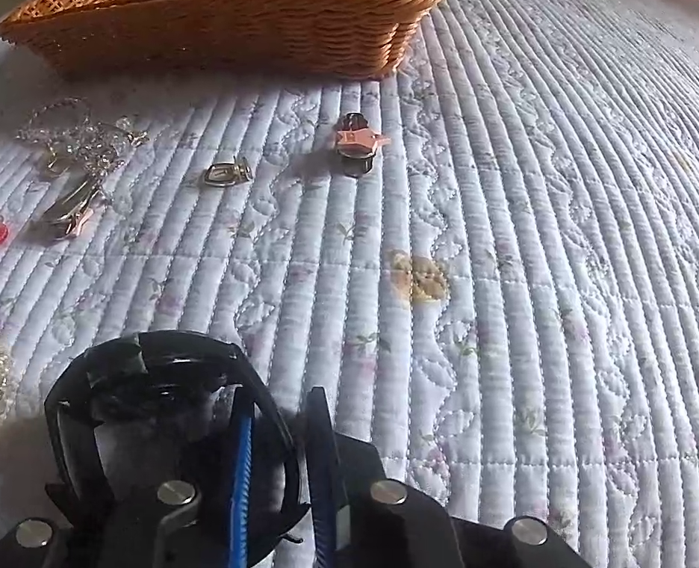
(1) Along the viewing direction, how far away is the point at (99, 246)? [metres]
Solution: 0.166 m
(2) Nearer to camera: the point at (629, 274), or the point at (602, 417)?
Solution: the point at (602, 417)
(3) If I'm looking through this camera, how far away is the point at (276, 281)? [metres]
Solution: 0.156 m
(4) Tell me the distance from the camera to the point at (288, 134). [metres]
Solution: 0.210 m
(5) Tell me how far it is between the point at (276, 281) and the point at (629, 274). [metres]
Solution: 0.143 m
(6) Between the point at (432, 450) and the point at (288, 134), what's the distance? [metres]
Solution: 0.155 m
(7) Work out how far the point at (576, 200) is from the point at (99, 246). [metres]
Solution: 0.208 m
